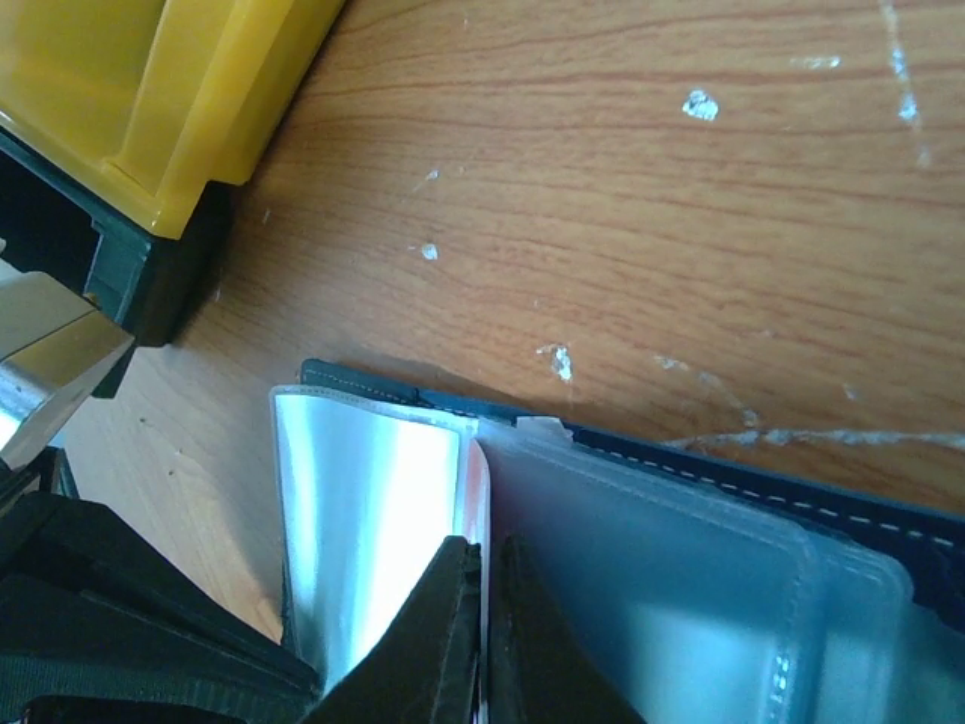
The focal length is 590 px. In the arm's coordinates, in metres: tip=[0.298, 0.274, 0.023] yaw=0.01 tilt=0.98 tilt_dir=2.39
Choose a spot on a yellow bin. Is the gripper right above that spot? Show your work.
Yellow bin: at (156, 98)
Spot straight below the gripper: (545, 549)
Gap right in the image ≈ -0.108 m
Gap up in the image ≈ 0.118 m
Image right, in the arm's axes = (cos(yaw), sin(yaw)) = (cos(0.01), sin(0.01)) = (1.000, 0.010)
Image up, in the arm's axes = (-sin(yaw), cos(yaw)) = (-0.010, 1.000)
Move = gap right × image right + gap up × image up = -0.108 × (1.000, 0.010) + 0.118 × (-0.010, 1.000) = (-0.109, 0.117) m
New position = tip + move = (0.298, 0.274) + (-0.109, 0.117) = (0.189, 0.391) m
Length of the move = √((-0.109)² + 0.117²) = 0.160 m
Lined up (within 0.02 m)? 0.160 ≥ 0.02, so no
